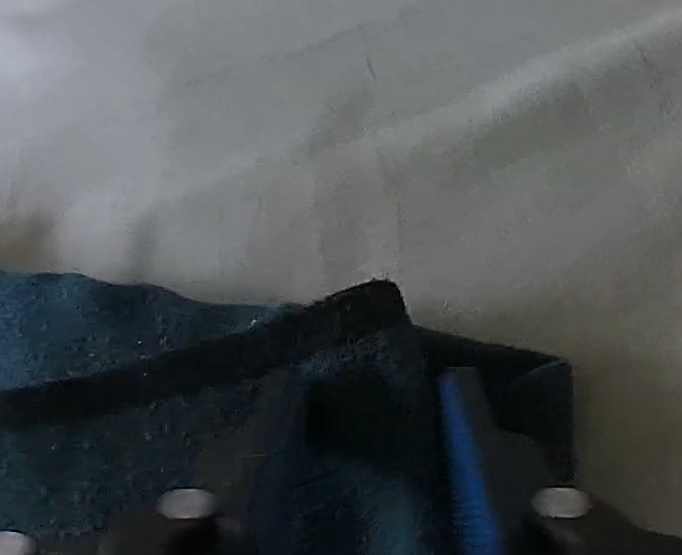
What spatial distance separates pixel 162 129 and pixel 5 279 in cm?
8.0

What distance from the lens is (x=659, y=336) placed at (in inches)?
5.03

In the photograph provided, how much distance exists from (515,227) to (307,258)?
0.184ft

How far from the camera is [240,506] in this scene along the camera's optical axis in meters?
0.078

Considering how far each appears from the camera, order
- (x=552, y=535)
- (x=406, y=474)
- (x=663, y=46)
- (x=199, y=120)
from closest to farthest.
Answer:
(x=552, y=535)
(x=406, y=474)
(x=663, y=46)
(x=199, y=120)

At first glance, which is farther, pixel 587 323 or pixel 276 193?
pixel 276 193

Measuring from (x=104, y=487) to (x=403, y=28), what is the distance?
0.562 feet

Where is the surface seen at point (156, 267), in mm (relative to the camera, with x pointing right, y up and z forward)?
(-57, 3, 184)

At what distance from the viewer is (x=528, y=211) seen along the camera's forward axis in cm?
15.2

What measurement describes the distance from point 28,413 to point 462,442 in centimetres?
12.0

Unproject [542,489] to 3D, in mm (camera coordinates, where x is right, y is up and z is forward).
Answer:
(28, -30, 79)

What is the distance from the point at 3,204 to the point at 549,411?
0.225 meters

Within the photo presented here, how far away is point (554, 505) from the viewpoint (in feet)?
0.247

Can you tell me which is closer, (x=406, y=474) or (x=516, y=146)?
(x=406, y=474)

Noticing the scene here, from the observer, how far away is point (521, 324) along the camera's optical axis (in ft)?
0.458

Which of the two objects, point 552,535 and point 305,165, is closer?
point 552,535

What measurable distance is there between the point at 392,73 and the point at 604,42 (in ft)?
0.227

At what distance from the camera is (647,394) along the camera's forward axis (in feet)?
0.406

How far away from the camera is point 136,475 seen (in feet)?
0.445

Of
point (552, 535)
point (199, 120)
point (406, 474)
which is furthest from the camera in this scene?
point (199, 120)

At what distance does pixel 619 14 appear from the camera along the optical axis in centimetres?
17.2

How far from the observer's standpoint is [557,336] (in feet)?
0.446

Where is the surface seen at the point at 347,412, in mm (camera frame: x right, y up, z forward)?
(1, -28, 126)
